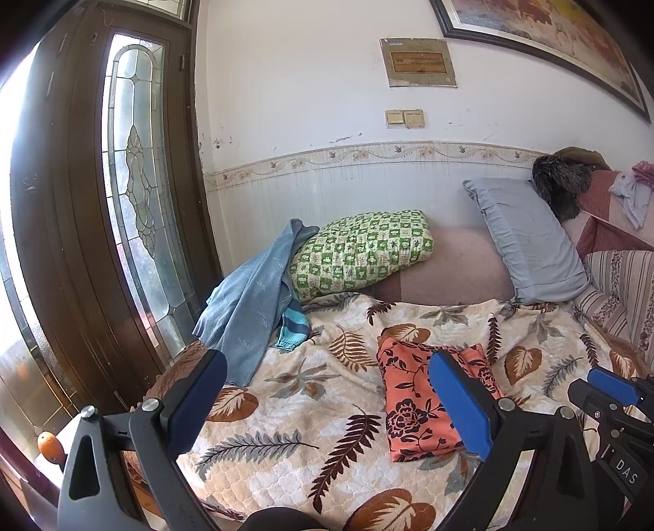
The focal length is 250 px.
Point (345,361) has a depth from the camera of 59.9 cm.
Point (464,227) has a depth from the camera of 100.9 cm.
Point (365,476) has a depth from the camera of 30.9 cm.
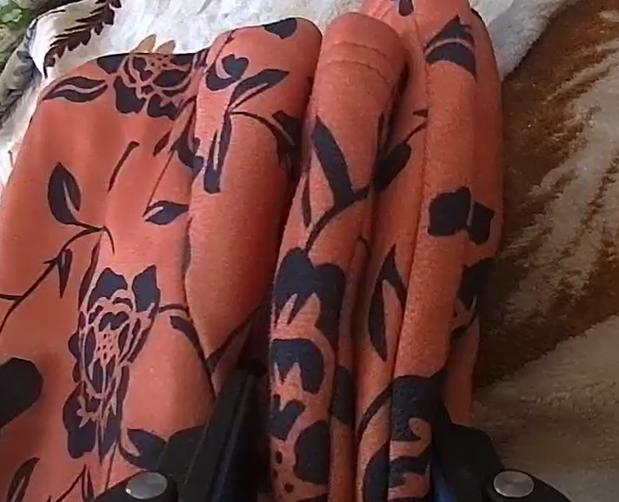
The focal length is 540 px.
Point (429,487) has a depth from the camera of 8.6 cm.
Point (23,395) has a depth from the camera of 17.0 cm.
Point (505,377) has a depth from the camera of 13.4 cm.
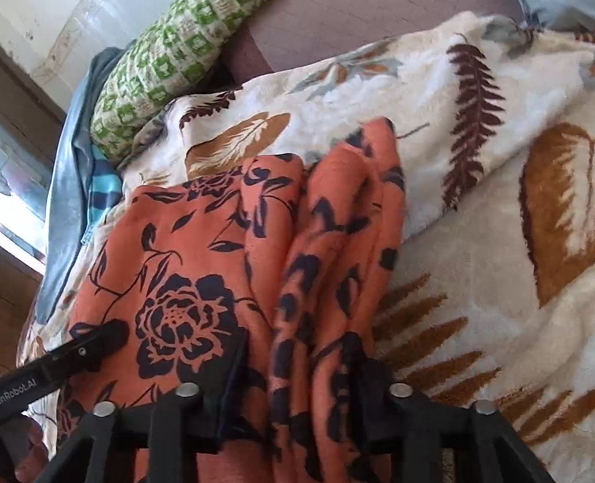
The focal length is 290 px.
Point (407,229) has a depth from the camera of 16.1 cm.
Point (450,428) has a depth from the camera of 5.9 cm.
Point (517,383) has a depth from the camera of 8.6 cm.
